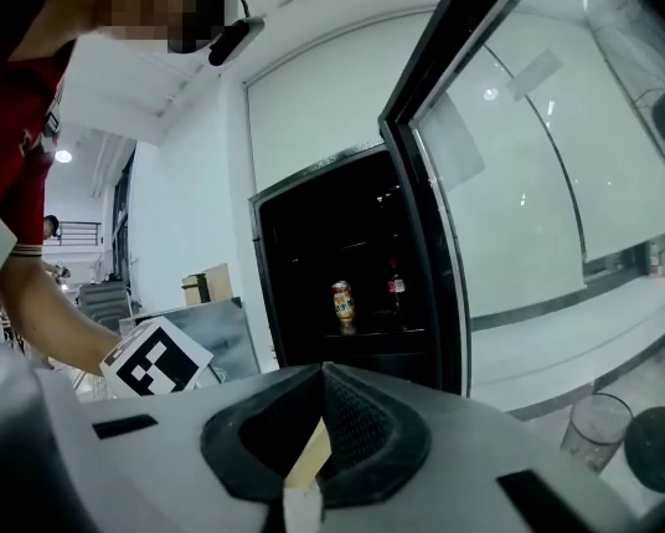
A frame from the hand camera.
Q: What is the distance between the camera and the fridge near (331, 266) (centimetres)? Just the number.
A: 62.6
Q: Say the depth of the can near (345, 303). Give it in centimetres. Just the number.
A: 55.8
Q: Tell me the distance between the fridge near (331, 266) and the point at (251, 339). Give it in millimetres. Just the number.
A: 658
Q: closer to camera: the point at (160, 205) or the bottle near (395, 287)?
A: bottle near (395, 287)
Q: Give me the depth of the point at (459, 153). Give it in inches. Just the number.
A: 7.2
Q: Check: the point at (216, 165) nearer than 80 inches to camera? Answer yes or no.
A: yes
